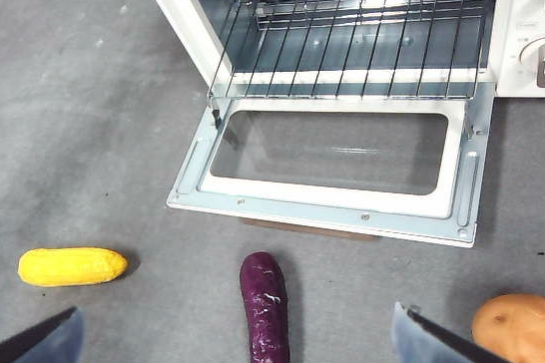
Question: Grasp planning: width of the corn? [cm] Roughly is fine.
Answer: 4 cm.

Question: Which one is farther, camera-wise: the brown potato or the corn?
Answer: The corn.

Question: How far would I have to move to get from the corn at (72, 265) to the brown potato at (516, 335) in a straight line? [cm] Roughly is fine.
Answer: 41 cm.

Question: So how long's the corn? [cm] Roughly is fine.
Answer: 13 cm.

